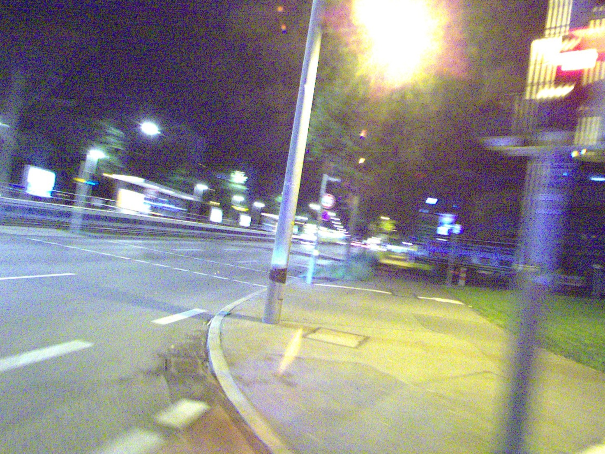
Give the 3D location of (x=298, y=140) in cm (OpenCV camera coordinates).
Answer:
(-6, -143, 709)

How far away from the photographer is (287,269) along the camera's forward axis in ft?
23.1

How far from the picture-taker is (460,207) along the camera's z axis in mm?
63648

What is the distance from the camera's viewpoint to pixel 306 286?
13.4 m

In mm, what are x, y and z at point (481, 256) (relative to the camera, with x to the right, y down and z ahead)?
(14006, 2221, 30984)

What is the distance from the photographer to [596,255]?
5294cm

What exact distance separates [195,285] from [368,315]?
4.72 m

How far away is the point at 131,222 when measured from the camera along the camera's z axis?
35835mm

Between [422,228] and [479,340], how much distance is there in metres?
57.9

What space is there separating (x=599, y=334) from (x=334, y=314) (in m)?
5.70

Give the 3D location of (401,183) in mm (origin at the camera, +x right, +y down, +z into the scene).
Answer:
(5360, -2264, 21704)

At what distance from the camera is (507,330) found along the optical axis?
8.97m

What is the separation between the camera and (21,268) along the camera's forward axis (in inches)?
357

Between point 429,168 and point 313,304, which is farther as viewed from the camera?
point 429,168

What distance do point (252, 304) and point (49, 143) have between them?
133ft

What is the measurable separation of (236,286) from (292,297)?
2222mm

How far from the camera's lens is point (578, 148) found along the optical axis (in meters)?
2.51

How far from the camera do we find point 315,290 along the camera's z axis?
41.0ft

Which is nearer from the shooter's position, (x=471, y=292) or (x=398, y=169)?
(x=471, y=292)

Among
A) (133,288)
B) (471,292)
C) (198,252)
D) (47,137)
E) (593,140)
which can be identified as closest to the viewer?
(593,140)

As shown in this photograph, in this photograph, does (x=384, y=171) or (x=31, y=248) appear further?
(x=384, y=171)

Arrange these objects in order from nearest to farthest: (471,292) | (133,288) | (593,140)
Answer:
1. (593,140)
2. (133,288)
3. (471,292)

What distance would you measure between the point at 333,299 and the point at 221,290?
2.90 metres
